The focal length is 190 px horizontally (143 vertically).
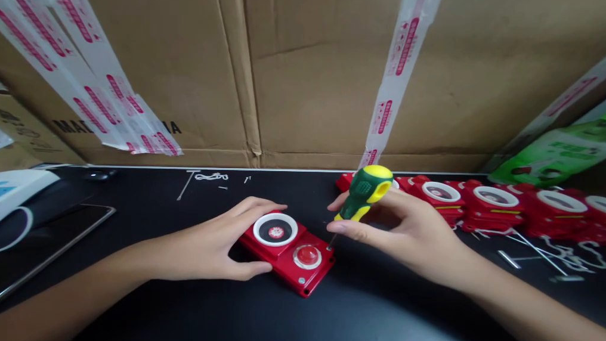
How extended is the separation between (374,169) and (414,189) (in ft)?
0.77

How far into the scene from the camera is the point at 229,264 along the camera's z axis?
0.19 metres

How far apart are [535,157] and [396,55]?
0.39 m

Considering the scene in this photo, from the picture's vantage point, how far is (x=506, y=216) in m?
0.30

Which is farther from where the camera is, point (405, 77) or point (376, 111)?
point (376, 111)

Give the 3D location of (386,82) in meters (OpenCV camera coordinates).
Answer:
(0.138, -0.193, 0.317)

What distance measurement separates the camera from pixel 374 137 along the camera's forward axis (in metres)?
0.40

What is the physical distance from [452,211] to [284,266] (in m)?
0.29

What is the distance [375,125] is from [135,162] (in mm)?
529

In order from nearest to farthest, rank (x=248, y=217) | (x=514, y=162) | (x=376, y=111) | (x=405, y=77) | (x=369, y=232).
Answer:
(x=369, y=232)
(x=248, y=217)
(x=405, y=77)
(x=376, y=111)
(x=514, y=162)

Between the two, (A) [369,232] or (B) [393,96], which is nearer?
(A) [369,232]

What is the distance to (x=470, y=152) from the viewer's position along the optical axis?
44.7 cm

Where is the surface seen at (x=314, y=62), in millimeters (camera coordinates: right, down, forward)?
(17, -220, 290)

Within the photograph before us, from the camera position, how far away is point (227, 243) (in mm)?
198

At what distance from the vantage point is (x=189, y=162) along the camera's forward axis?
1.369ft

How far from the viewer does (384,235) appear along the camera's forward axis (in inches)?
6.46

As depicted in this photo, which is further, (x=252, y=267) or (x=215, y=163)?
(x=215, y=163)

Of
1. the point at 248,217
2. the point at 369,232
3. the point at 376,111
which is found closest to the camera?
the point at 369,232

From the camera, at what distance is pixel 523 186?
1.198ft

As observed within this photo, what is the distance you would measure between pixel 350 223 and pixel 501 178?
488 mm

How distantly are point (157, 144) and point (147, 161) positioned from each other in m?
0.07

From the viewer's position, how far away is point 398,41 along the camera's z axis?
0.899 ft

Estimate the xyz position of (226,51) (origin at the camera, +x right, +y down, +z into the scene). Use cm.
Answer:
(-11.0, -22.8, 26.6)
